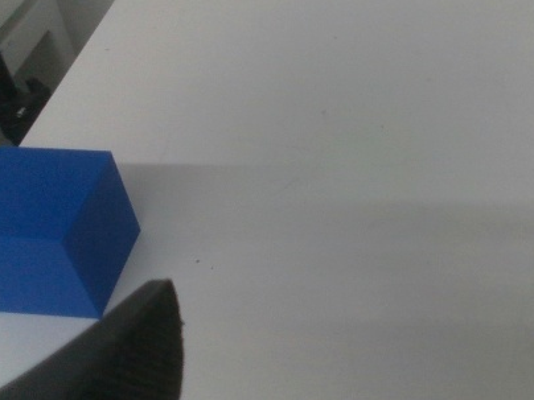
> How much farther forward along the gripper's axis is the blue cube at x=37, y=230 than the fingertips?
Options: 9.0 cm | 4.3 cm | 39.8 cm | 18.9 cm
9.0 cm
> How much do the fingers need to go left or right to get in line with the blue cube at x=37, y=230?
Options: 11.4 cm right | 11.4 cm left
11.4 cm left
